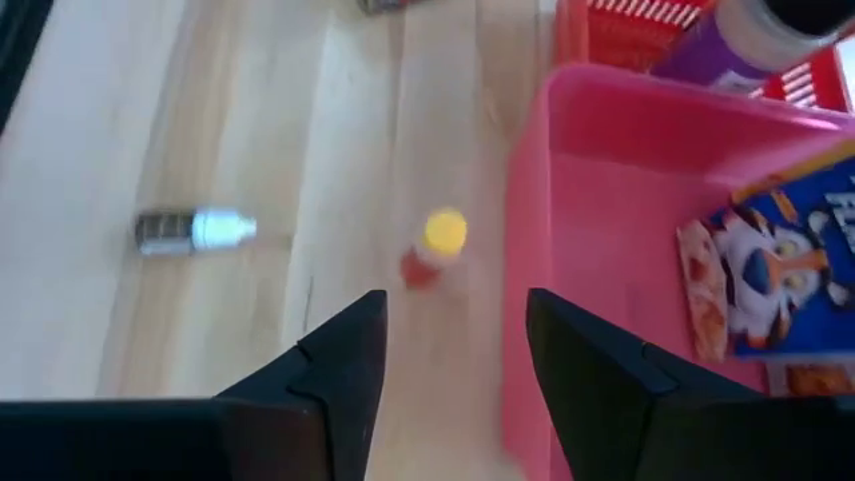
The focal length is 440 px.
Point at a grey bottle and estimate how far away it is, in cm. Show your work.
Pixel: (194, 231)
Endpoints: (194, 207), (196, 251)
Size in pixels = sqrt((196 - 194)^2 + (251 - 207)^2) = 44 px
Actual size ≈ 2.0 cm
Depth = focal length * actual size / size in pixels = 440 * 2.0 / 44 = 20.0 cm
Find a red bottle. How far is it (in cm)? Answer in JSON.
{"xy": [437, 250], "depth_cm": 16.3}
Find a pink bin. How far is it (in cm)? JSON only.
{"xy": [628, 269], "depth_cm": 24.0}
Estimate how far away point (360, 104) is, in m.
0.24
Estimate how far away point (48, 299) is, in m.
0.19
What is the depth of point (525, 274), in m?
0.19
